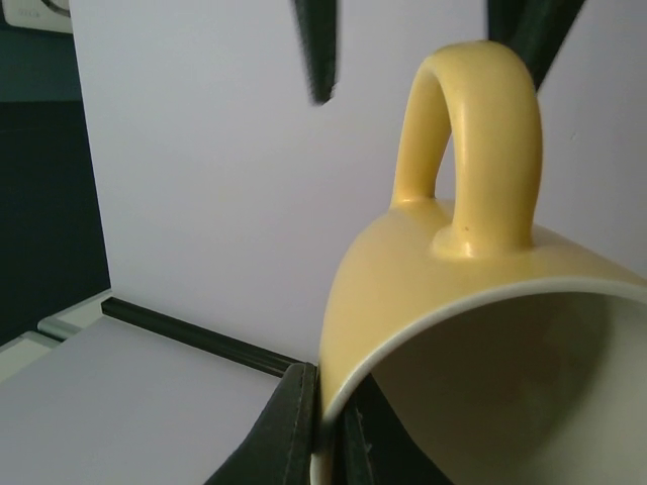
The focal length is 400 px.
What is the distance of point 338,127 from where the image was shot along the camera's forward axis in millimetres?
525

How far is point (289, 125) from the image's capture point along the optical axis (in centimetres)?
54.5

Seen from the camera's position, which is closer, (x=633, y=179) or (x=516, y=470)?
(x=516, y=470)

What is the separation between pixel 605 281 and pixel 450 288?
0.96 inches

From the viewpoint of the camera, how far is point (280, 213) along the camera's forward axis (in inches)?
23.67

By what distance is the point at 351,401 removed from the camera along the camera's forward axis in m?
0.071

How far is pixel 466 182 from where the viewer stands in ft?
0.234

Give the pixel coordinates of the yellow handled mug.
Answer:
[475, 303]

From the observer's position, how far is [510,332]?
0.124m

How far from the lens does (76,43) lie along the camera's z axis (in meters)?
0.603

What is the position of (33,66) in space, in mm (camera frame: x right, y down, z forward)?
(-1153, -715, 1575)

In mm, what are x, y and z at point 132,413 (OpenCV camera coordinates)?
(-289, 262, 604)

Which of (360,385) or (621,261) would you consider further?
(621,261)

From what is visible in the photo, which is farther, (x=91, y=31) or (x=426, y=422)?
(x=91, y=31)

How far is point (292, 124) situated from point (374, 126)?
0.114 m

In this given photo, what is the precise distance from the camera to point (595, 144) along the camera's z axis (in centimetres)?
44.6

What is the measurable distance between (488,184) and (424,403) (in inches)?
3.40

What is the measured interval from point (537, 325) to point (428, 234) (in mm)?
59
